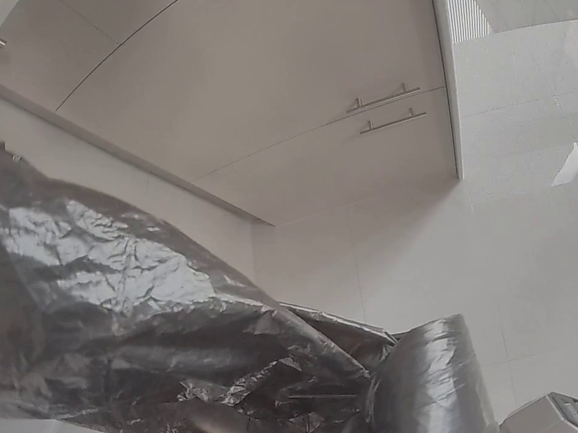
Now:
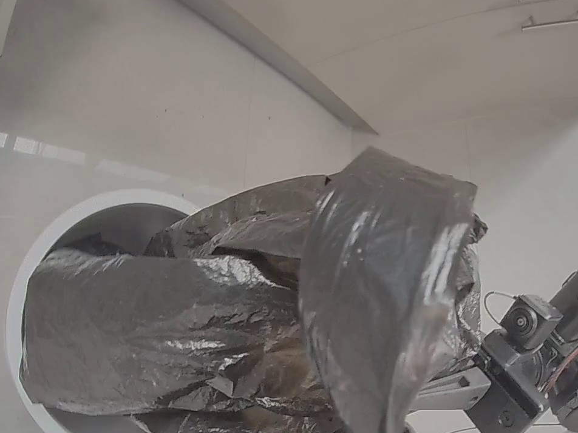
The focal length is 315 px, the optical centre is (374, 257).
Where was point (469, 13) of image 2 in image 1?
[313, 128]
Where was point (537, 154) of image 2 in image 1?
[411, 230]
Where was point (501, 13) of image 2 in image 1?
[340, 123]
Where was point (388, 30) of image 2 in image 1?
[249, 149]
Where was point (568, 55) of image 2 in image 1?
[416, 143]
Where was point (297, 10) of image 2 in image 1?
[169, 143]
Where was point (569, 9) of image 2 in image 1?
[400, 108]
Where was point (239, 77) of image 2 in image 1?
[134, 196]
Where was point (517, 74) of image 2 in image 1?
[377, 166]
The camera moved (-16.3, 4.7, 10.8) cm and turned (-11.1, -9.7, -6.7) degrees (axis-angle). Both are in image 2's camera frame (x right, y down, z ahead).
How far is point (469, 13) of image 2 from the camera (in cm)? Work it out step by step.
Same point in image 1: (313, 128)
Lens distortion: too large to triangulate
Depth by eye ≈ 48.1 cm
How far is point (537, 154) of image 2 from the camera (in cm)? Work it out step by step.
Same point in image 1: (411, 230)
Lens distortion: too large to triangulate
Depth by eye ≈ 80.2 cm
